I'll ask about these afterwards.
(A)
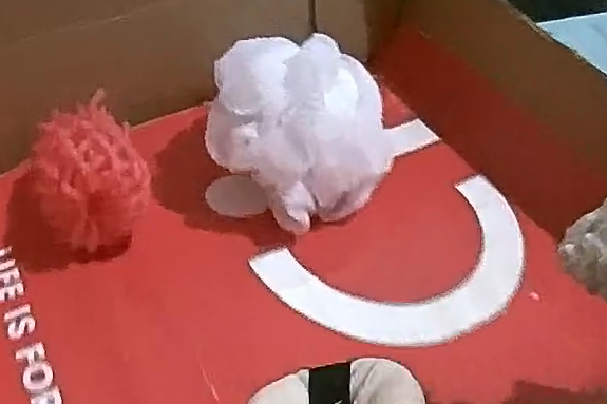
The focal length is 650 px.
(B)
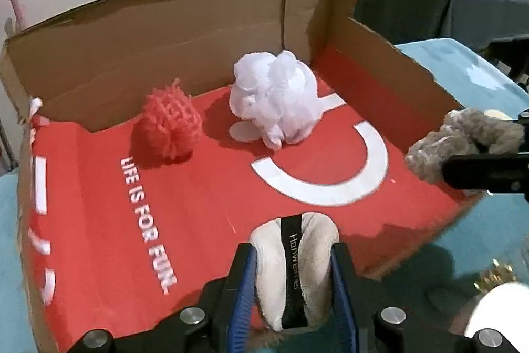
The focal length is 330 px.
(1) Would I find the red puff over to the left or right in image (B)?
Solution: left
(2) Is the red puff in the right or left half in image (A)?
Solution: left
